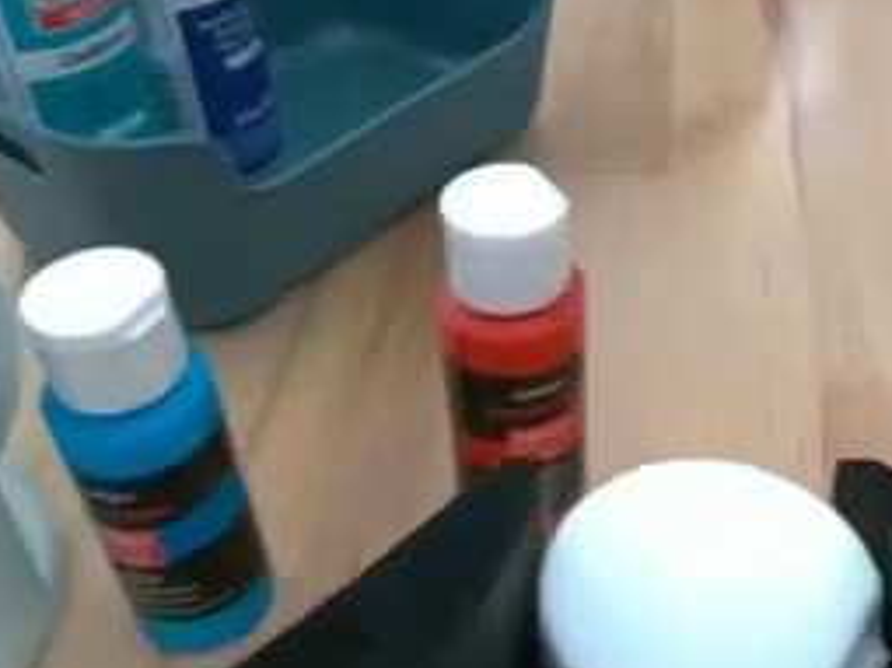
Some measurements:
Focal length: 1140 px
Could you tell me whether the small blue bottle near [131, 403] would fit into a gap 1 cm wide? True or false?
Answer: False
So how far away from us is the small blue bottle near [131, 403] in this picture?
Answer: About 22.0 cm
